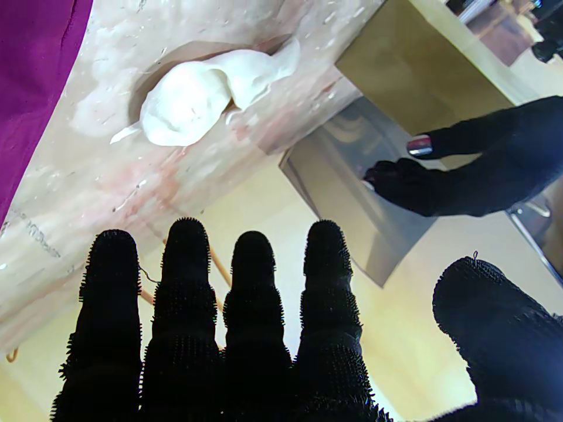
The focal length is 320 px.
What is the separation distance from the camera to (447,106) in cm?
41.2

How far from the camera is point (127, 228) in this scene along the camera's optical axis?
35.6 cm

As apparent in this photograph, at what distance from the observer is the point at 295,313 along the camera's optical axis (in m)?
0.645

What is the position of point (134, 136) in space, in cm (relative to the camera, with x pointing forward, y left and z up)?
(21.4, 10.1, 5.1)

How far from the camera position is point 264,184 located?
701 mm

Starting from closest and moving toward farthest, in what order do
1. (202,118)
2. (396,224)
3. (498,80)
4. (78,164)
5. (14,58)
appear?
(14,58)
(78,164)
(202,118)
(498,80)
(396,224)

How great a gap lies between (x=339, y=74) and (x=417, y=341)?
0.606m

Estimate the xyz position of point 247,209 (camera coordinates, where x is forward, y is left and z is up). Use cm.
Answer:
(66.7, 7.2, 0.3)

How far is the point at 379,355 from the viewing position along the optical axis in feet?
2.275

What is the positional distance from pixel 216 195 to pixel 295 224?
8.30 inches

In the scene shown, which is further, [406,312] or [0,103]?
[406,312]

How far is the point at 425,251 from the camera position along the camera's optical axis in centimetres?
87.6

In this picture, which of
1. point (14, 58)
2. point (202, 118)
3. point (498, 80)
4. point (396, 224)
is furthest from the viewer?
point (396, 224)

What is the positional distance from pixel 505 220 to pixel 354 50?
91.4cm

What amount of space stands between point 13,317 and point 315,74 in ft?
1.444

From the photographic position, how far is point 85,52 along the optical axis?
132mm

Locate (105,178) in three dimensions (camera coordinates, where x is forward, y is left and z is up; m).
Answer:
(0.229, 0.130, 0.024)

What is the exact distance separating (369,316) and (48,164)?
689mm

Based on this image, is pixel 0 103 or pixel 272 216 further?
pixel 272 216

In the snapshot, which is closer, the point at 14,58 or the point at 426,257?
the point at 14,58

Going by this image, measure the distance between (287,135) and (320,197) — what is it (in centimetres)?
21.2

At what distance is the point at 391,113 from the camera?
45.5 cm

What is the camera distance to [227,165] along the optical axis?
459 mm
